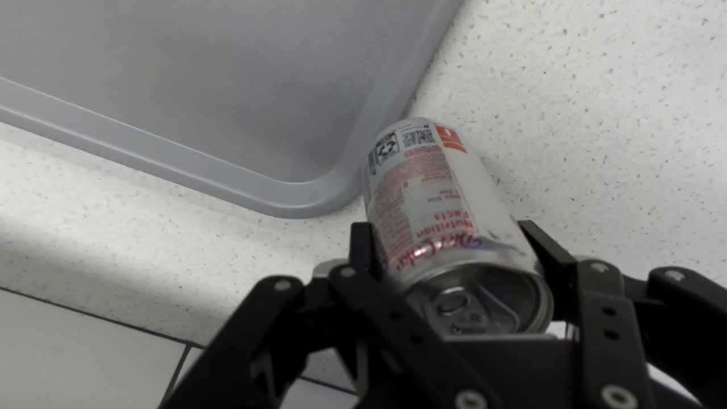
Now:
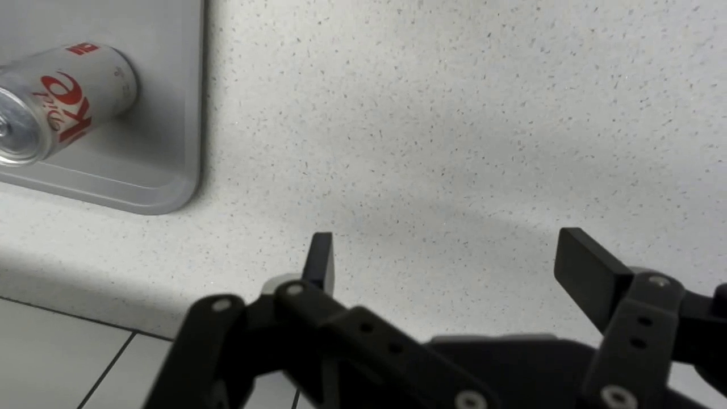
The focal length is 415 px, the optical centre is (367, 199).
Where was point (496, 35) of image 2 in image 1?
out of view
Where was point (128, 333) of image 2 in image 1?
[181, 346]
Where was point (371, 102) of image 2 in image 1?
[613, 122]
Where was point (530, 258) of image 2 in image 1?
hidden
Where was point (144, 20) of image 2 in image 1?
out of view
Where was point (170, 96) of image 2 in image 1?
[364, 71]
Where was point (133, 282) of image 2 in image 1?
[208, 289]
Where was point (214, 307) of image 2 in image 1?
on the gripper
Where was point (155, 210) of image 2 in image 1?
[290, 212]
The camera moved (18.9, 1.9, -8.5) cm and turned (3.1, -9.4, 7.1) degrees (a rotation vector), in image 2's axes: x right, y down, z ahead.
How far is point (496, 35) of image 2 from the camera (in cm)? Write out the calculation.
Match in image 1: out of view, so can't triangulate
Depth by eye: about 29.1 cm
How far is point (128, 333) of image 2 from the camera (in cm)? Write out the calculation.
Match in image 1: (181, 346)
Lens distortion: small
With the camera's turn undone = (181, 346) rotated by (-3.1, 9.4, -7.1) degrees = (274, 380)
Parallax in x = 274 - 128 = 146 px
Pixels from centre = 274 - 367 = -93 px
Depth = (focal length * move right - pixels from centre * move ahead) / parallax = (415 * 18.9 - (-93) * (-8.5)) / 146 = (7843.5 - 790.5) / 146 = 7053 / 146 = 48.3 cm
